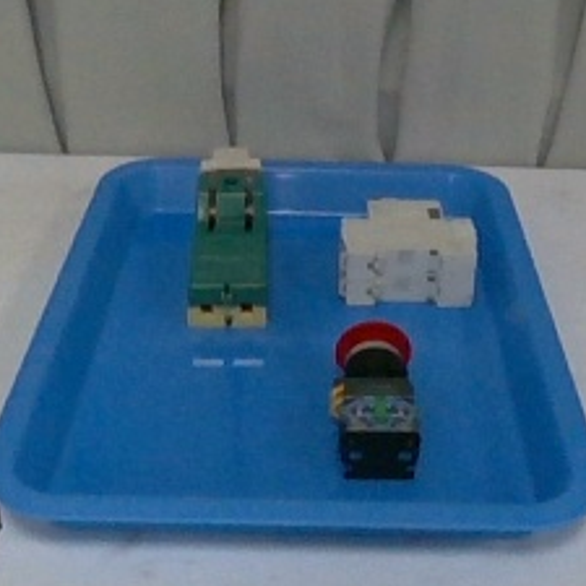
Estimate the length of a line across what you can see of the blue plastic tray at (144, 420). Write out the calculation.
Real size ≈ 26.2 cm
Opposite edges: (32, 341), (560, 352)
Apparent size = √((560 - 32)² + (352 - 341)²) = 528 px
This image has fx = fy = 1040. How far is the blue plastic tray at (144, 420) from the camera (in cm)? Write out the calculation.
Distance = focal length · real size / apparent size = 1040 · 26.2 / 528 = 51.6 cm
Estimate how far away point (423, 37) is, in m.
0.689
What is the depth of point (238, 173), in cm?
64.6
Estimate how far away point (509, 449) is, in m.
0.499
